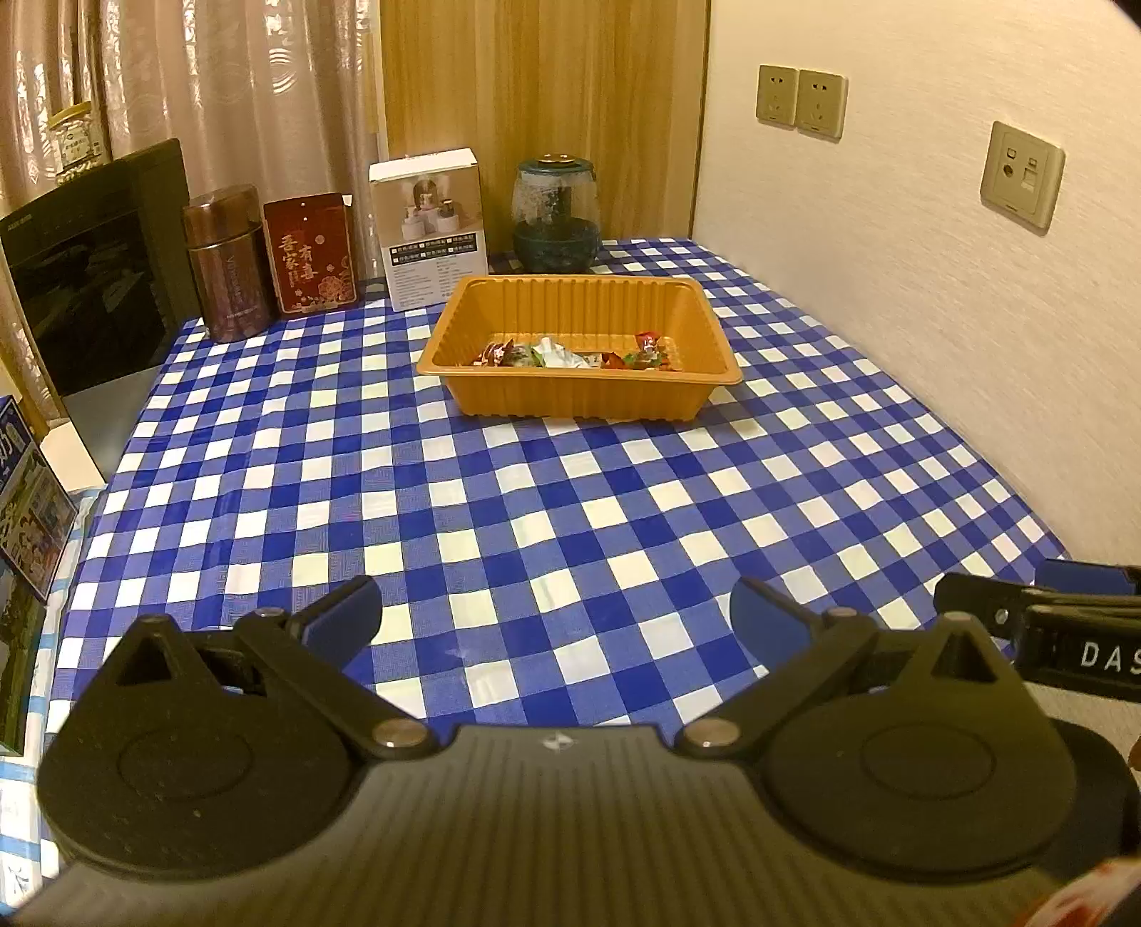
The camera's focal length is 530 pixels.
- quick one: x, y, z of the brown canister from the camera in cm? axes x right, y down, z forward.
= (-42.1, -29.0, 52.8)
